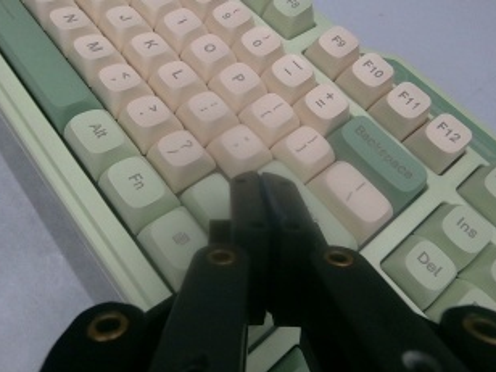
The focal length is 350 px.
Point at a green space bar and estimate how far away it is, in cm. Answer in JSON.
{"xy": [58, 89], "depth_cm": 12.3}
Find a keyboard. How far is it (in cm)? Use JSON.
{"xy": [160, 95], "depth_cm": 13.2}
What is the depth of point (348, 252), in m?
0.073
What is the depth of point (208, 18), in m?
0.149
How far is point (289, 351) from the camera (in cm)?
9.6
